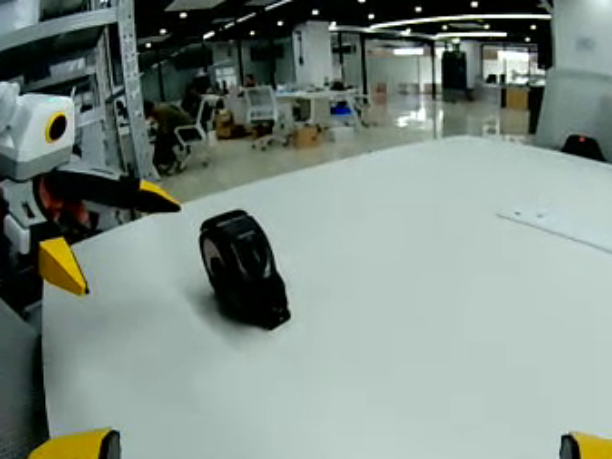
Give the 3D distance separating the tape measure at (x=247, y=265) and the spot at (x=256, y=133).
The distance is about 4649 mm.
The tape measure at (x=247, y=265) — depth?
312 mm, roughly.
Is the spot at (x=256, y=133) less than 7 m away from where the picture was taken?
Yes.
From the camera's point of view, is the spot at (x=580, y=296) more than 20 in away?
No.
